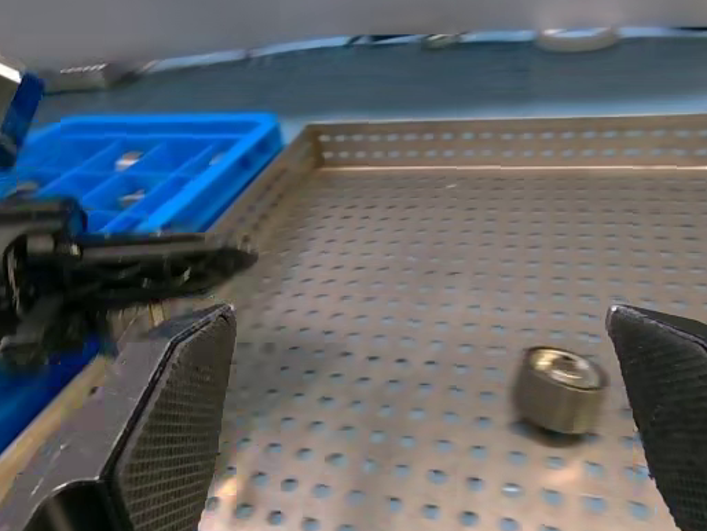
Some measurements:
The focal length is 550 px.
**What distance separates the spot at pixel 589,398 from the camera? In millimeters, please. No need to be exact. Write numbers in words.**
two hundred thirteen millimetres

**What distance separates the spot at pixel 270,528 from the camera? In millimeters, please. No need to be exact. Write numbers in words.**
two hundred thirteen millimetres

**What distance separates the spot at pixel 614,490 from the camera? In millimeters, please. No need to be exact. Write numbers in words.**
two hundred five millimetres

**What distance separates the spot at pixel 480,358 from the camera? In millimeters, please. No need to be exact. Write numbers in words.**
two hundred seventy millimetres

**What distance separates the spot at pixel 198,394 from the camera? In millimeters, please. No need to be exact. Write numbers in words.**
eighty-one millimetres

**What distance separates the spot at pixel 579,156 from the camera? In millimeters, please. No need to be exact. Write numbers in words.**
four hundred five millimetres

